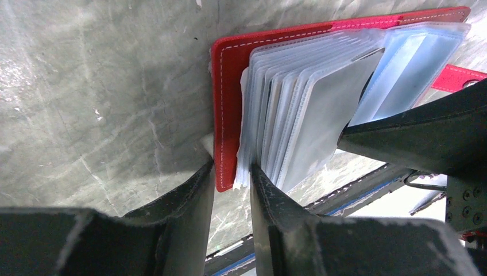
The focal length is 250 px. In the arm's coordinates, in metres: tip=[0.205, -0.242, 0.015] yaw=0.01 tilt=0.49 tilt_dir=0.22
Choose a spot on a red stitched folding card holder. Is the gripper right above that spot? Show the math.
Red stitched folding card holder: pixel (232, 48)
Going straight down, the gripper lands at: (230, 164)
Error right in the image ≈ 0.002 m
Error up in the image ≈ 0.073 m
Image right, in the arm's axes = (cos(yaw), sin(yaw)) = (cos(0.01), sin(0.01)) = (1.000, 0.010)
Image up, in the arm's axes = (-sin(yaw), cos(yaw)) = (-0.010, 1.000)
Move = error right * image right + error up * image up = 0.002 * (1.000, 0.010) + 0.073 * (-0.010, 1.000) = (0.001, 0.073) m
Goal = tip + move = (0.205, -0.242) + (0.001, 0.073) = (0.206, -0.169) m
Distance to move = sqrt(0.001^2 + 0.073^2) = 0.073 m
Lined up (within 0.02 m)? 0.073 >= 0.02, so no
